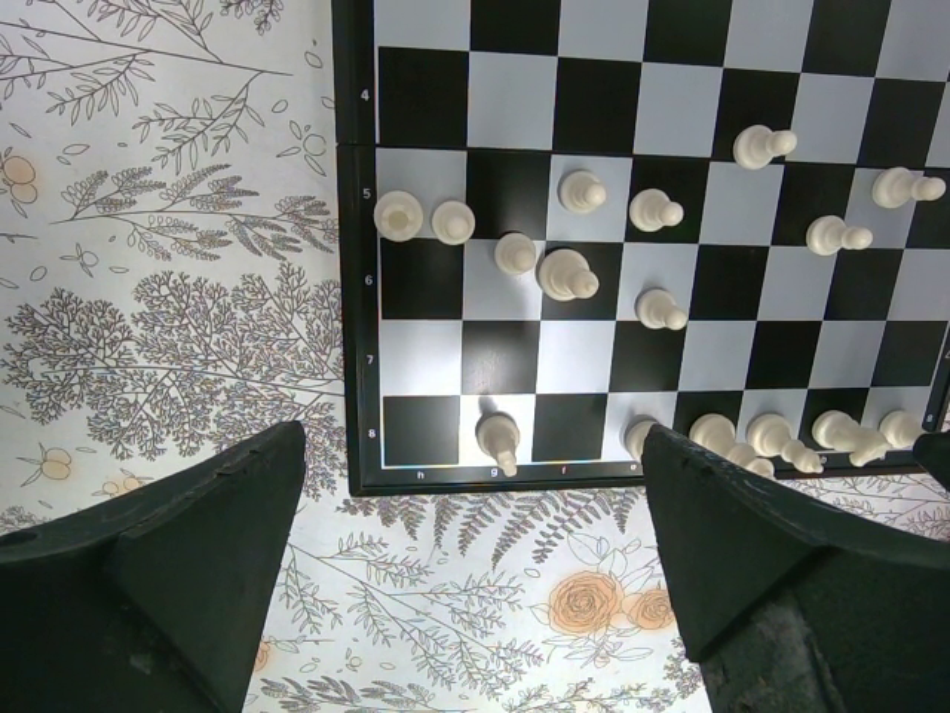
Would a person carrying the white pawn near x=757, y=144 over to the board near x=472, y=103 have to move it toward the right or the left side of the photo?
left
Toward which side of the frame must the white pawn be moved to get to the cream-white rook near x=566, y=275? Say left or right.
left
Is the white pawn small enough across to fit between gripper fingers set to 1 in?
yes
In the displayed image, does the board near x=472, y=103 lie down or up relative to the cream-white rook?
up
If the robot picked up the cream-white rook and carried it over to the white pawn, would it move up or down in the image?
up
